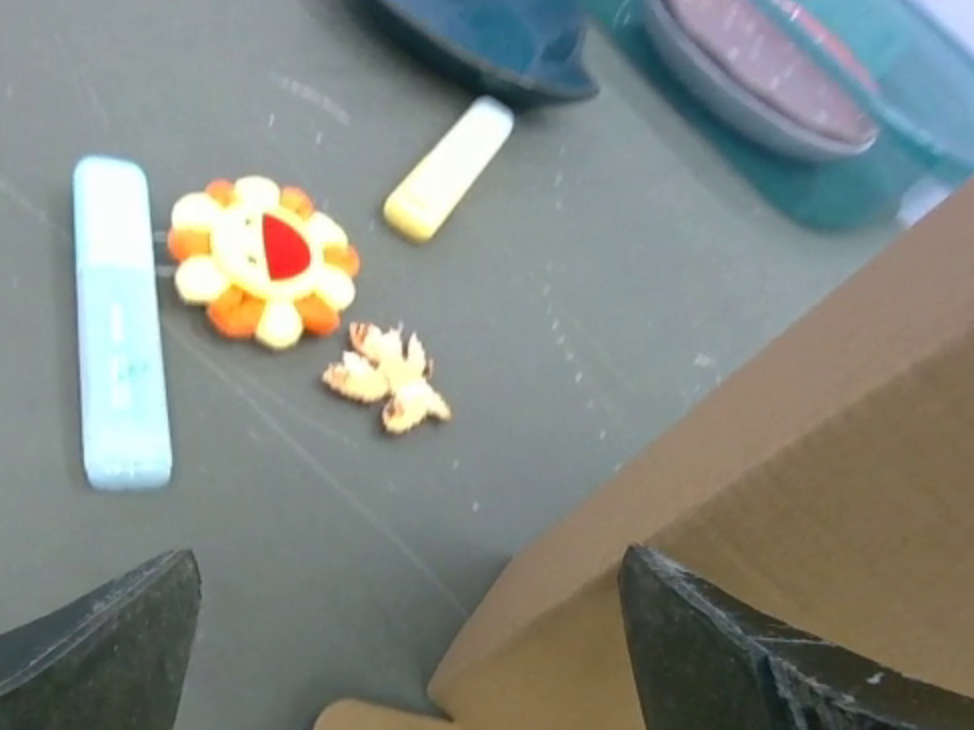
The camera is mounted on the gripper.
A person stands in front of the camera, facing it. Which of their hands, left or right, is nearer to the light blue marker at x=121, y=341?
right
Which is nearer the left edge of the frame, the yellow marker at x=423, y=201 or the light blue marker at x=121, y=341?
the light blue marker
